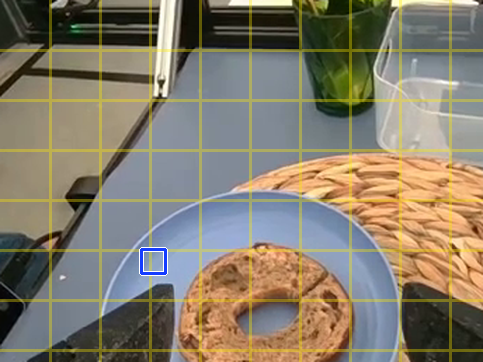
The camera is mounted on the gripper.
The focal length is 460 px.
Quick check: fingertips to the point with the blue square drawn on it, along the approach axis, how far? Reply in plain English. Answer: Roughly 0.212m.
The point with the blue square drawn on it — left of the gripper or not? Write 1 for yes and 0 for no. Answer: 1
